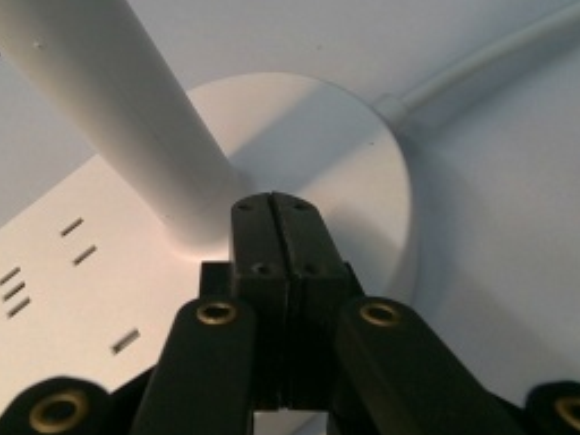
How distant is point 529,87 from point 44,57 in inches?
5.71

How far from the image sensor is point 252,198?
10.2 centimetres

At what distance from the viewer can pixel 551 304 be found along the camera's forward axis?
0.130 m

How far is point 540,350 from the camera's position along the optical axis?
0.125 metres

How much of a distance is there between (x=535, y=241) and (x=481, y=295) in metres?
0.021

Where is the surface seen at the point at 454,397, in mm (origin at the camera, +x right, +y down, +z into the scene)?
(17, 19, 56)

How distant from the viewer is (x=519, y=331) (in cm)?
12.9

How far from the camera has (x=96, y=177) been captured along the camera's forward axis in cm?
15.2

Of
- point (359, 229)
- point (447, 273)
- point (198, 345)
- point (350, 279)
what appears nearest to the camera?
point (198, 345)

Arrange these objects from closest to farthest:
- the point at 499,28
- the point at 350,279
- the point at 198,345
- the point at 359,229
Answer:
the point at 198,345 → the point at 350,279 → the point at 359,229 → the point at 499,28

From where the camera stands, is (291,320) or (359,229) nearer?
(291,320)

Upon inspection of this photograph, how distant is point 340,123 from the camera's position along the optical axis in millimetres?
137

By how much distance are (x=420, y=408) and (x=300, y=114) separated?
10.2 centimetres

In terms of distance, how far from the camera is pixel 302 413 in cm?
10.9

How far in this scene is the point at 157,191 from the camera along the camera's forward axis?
107 mm

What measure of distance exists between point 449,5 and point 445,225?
9.3 centimetres

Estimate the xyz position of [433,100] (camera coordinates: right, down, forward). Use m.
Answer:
(0.047, -0.039, 0.170)

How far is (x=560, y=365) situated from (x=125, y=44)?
0.383 feet

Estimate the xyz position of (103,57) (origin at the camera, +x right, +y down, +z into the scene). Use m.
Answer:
(-0.031, -0.026, 0.076)

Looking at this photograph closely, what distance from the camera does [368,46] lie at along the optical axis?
192 mm

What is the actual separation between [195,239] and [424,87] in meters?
0.085

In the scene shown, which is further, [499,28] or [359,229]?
[499,28]

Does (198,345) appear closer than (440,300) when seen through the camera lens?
Yes
